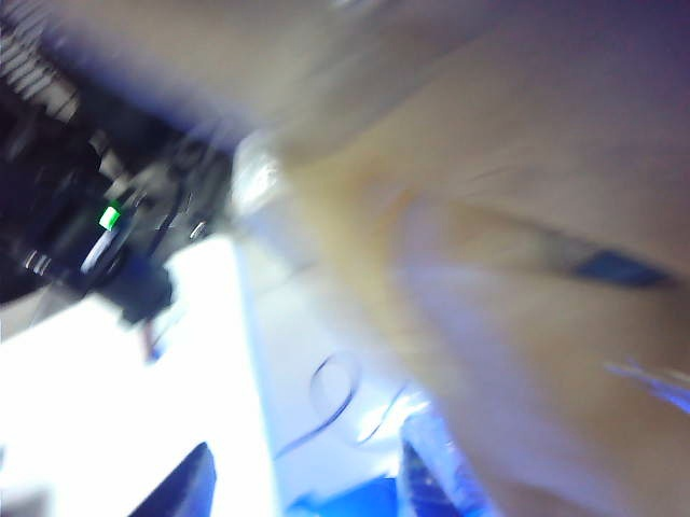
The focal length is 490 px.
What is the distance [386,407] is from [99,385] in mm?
270

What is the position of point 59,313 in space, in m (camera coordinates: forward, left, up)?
(0.512, 0.303, -0.059)

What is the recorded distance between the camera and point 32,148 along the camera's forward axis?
0.326m

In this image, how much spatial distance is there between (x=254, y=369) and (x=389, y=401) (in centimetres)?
11.5

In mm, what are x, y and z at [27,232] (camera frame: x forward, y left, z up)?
(323, 213, 16)

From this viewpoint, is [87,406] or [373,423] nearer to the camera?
[373,423]

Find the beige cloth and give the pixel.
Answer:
(507, 215)

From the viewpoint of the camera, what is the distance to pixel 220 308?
1.400 feet

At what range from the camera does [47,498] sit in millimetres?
390

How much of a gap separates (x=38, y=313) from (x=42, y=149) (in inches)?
10.62

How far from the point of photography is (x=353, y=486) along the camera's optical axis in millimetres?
296

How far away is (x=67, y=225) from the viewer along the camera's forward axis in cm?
34.0

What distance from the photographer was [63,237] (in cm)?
33.9

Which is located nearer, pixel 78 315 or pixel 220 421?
pixel 220 421

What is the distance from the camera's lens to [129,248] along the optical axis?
40.4 cm

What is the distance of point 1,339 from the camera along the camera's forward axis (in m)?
0.530

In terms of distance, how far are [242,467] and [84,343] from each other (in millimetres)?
234
